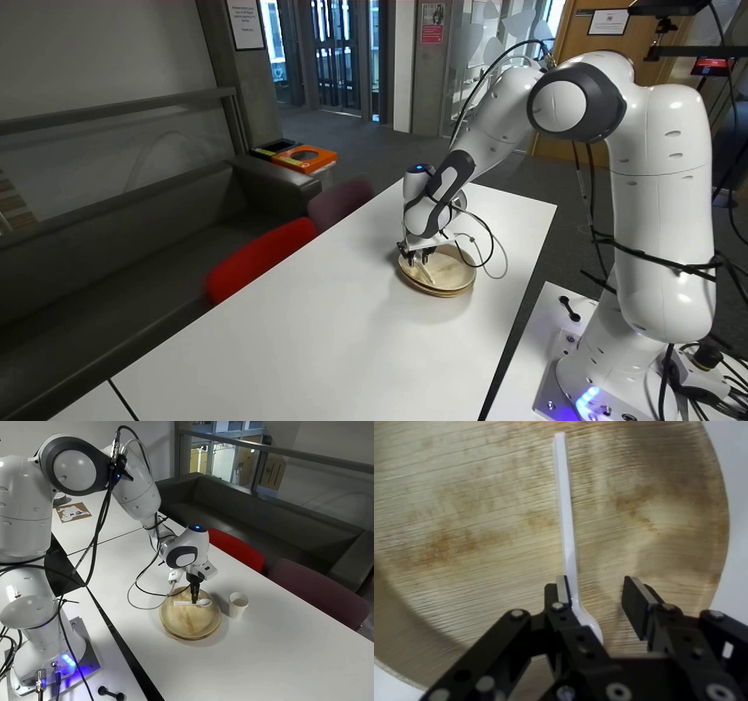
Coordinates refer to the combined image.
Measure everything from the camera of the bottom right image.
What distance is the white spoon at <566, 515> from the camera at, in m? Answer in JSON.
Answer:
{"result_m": 0.162}
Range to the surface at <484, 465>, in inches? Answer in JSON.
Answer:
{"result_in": 6.2}
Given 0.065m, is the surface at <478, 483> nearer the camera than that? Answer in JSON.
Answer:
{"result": false}
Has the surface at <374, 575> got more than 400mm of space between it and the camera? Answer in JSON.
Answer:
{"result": false}
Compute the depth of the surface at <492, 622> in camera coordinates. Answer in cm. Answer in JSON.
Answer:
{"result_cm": 20.2}
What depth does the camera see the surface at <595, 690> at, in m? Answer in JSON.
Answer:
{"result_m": 0.071}
